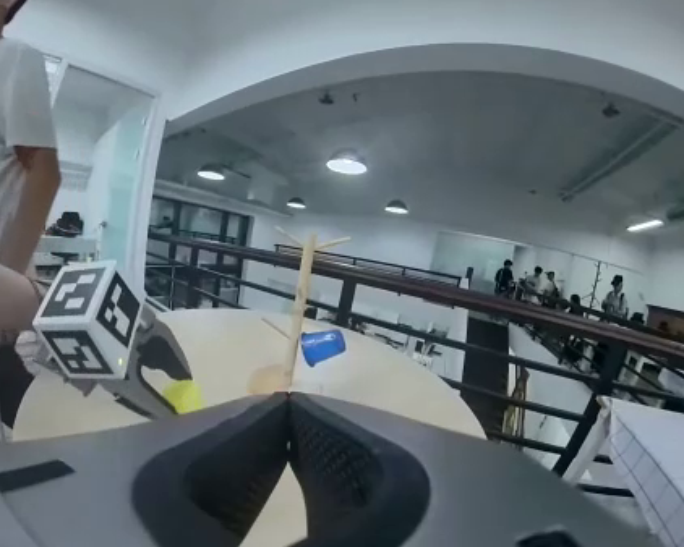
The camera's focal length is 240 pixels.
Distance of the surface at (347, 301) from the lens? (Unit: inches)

Its depth is about 48.1 in.

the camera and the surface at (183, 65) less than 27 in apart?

No

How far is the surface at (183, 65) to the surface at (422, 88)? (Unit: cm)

About 278.4 cm apart.

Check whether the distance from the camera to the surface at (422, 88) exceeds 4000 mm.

No

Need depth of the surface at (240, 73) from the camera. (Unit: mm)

Depth: 1398 mm.

